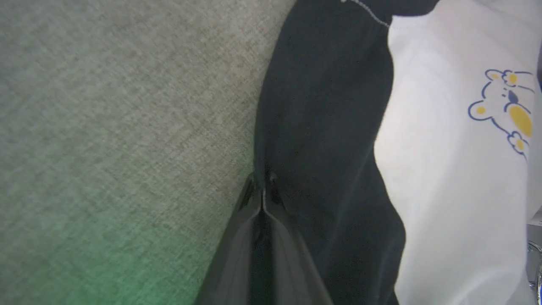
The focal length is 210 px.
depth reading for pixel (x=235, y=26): 93 mm
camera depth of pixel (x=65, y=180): 68 mm
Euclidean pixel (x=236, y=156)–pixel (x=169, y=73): 42 mm
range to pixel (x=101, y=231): 70 mm
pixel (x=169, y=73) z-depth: 82 mm
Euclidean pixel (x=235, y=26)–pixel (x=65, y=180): 88 mm
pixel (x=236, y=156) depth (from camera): 89 mm
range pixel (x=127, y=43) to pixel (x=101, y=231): 69 mm
